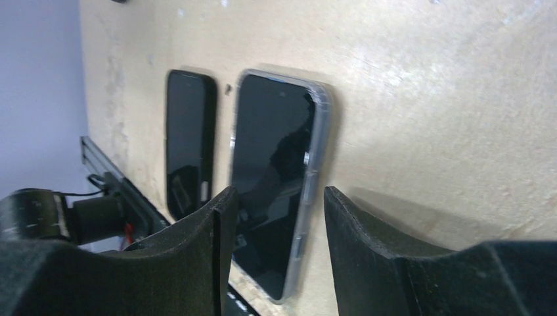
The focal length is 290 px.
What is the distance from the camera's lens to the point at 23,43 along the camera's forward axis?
49.9 cm

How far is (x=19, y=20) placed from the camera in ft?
1.600

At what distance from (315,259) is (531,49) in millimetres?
143

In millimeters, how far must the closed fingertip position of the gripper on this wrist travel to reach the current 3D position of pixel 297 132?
35

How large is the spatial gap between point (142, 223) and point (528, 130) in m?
0.398

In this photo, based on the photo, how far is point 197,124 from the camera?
0.239 meters

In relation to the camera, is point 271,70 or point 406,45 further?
point 271,70

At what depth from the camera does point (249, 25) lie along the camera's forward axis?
19.4cm

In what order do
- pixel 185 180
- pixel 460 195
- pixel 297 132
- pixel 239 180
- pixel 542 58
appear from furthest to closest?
pixel 185 180
pixel 239 180
pixel 297 132
pixel 460 195
pixel 542 58

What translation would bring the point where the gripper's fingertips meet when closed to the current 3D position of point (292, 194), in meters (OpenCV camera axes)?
(0.007, 0.004, 0.020)

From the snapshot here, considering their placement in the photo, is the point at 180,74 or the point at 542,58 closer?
the point at 542,58

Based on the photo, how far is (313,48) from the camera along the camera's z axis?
158 millimetres

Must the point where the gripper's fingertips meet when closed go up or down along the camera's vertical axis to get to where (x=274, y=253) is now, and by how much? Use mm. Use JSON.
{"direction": "down", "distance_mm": 45}

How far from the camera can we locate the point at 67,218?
0.363 metres

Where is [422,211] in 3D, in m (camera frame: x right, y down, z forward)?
(0.062, 0.022, 0.128)

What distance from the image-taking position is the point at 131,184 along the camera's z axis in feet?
1.413

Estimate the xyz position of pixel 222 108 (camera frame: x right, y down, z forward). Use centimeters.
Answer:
(-4.9, -4.4, 22.9)

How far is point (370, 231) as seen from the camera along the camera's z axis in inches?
3.45

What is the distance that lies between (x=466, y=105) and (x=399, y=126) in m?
0.028

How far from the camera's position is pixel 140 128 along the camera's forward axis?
1.216ft

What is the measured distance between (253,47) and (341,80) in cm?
7.8

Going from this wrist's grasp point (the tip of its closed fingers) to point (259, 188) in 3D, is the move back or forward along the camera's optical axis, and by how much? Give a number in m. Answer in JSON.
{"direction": "forward", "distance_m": 0.042}

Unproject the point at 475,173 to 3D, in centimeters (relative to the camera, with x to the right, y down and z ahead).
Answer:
(7.5, 0.4, 11.1)

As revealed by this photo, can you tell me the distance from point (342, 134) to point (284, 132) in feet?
0.113

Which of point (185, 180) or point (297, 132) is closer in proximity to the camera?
point (297, 132)

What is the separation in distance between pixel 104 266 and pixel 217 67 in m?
0.206

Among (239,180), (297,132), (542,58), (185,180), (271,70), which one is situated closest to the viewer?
(542,58)
